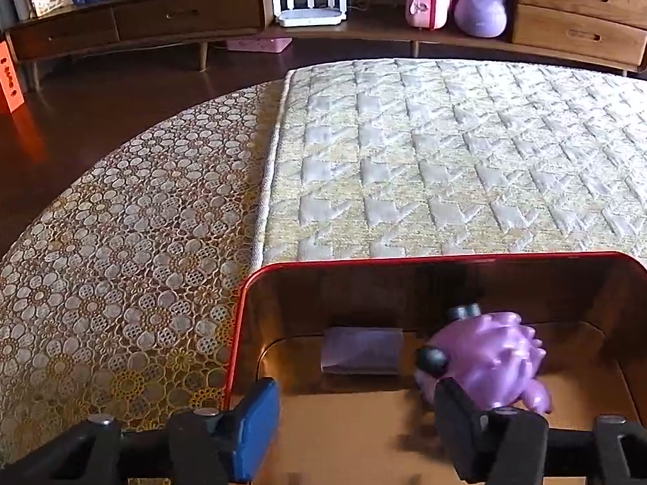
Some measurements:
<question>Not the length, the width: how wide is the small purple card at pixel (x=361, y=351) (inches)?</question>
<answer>0.9 inches</answer>
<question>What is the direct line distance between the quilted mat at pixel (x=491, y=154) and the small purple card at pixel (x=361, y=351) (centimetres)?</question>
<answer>22.4 centimetres</answer>
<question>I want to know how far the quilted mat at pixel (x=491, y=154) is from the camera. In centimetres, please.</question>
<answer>36.5 centimetres</answer>
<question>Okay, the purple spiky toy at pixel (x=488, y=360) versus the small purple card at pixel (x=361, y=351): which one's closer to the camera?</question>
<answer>The purple spiky toy</answer>
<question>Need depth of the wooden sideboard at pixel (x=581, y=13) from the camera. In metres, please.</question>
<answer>1.292 metres</answer>
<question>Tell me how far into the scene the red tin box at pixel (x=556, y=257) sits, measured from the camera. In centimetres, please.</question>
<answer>19.7 centimetres</answer>
